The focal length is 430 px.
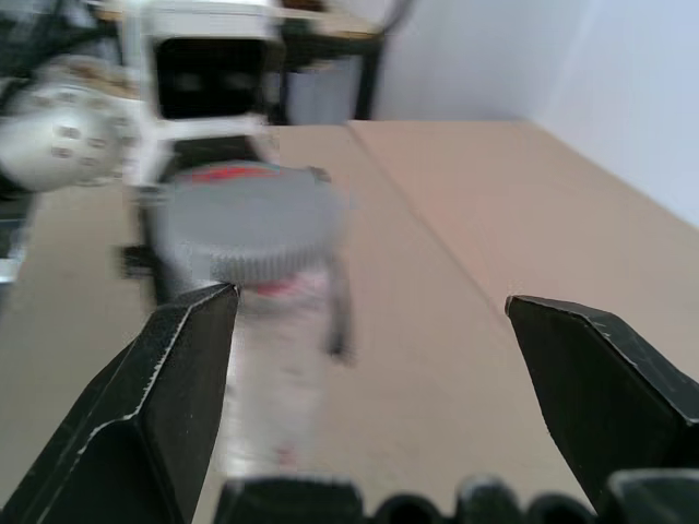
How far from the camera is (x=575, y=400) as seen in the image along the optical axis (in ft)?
0.251

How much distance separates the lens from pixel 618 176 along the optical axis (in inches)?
27.40

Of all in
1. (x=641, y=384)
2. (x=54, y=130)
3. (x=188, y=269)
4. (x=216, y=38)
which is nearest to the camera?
(x=641, y=384)

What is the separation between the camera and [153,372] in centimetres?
6.1

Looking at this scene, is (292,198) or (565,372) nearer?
(565,372)

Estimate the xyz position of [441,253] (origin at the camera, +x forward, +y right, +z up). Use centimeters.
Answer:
(45.0, 10.0, 0.8)

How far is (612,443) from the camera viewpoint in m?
0.068

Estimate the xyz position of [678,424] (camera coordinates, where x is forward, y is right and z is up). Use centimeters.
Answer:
(5.7, 4.4, -2.2)

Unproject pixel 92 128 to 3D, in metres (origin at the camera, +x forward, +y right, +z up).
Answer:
(0.217, -0.128, 0.068)

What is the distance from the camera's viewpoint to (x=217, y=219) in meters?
0.108

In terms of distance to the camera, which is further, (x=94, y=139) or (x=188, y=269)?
(x=94, y=139)

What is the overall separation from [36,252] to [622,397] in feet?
1.392

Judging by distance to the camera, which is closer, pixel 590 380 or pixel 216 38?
pixel 590 380

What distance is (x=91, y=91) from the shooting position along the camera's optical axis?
8.53 inches

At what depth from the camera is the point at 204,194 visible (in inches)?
4.57

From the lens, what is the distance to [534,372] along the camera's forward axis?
0.300 feet

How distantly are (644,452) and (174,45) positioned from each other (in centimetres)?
15.5

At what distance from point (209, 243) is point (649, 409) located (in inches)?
3.47

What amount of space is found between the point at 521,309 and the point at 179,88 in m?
0.131

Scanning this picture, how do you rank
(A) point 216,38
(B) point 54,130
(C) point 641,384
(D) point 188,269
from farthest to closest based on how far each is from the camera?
1. (B) point 54,130
2. (A) point 216,38
3. (D) point 188,269
4. (C) point 641,384

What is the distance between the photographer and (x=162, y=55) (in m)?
0.138

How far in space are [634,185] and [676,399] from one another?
753mm

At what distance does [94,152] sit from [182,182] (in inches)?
5.38
